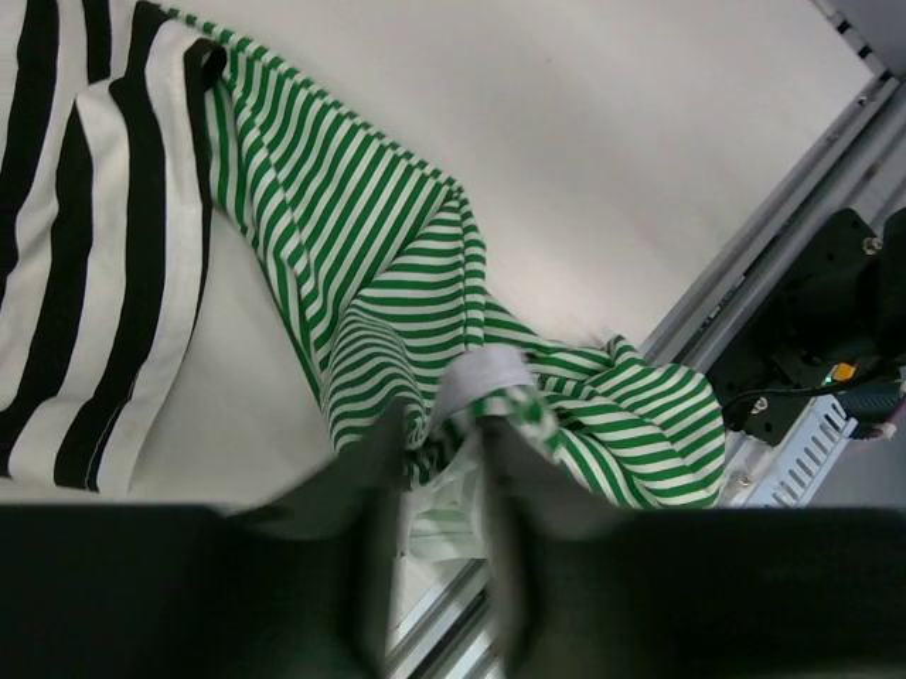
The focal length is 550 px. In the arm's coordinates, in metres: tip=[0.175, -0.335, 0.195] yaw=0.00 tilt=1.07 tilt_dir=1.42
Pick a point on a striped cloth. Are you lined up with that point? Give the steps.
Striped cloth: pixel (105, 197)
Going straight down, the gripper lands at: (434, 419)
Gap right in the picture ≈ -0.147 m
Gap up in the picture ≈ 0.120 m
Picture right, in the arm's axes = (cos(yaw), sin(yaw)) = (cos(0.00), sin(0.00)) = (1.000, 0.000)
Picture up, in the arm's axes = (-sin(yaw), cos(yaw)) = (0.000, 1.000)
Move = gap right * picture right + gap up * picture up = -0.147 * (1.000, 0.000) + 0.120 * (0.000, 1.000) = (-0.147, 0.120) m
Target = tip + move = (0.175, -0.335) + (-0.147, 0.120) = (0.028, -0.215) m
Distance to move = sqrt((-0.147)^2 + 0.120^2) = 0.190 m
Lined up (within 0.02 m)? 0.190 >= 0.02, so no
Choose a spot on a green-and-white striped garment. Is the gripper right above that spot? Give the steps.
Green-and-white striped garment: pixel (363, 234)
Going straight down, the gripper lands at: (434, 419)
Gap right in the picture ≈ -0.012 m
Gap up in the picture ≈ 0.108 m
Picture right, in the arm's axes = (cos(yaw), sin(yaw)) = (cos(0.00), sin(0.00)) = (1.000, 0.000)
Picture up, in the arm's axes = (-sin(yaw), cos(yaw)) = (0.000, 1.000)
Move = gap right * picture right + gap up * picture up = -0.012 * (1.000, 0.000) + 0.108 * (0.000, 1.000) = (-0.012, 0.108) m
Target = tip + move = (0.175, -0.335) + (-0.012, 0.108) = (0.163, -0.227) m
Distance to move = sqrt((-0.012)^2 + 0.108^2) = 0.109 m
Lined up (within 0.02 m)? 0.109 >= 0.02, so no
